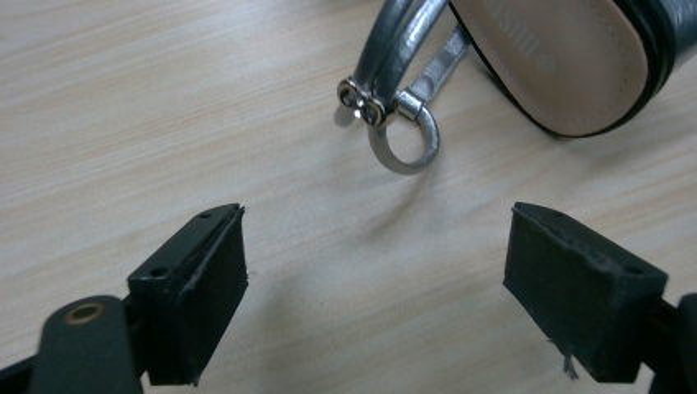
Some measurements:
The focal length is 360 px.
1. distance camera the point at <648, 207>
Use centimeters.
12.1 centimeters.
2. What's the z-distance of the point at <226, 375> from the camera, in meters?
Roughly 0.105 meters from the viewpoint.
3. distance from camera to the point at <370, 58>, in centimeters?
Around 8.0 centimeters.
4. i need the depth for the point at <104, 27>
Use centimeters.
The camera is 17.1 centimeters from the point at <104, 27>.
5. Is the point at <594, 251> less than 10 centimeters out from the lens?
Yes
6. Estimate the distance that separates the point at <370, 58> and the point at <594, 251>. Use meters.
The distance is about 0.060 meters.
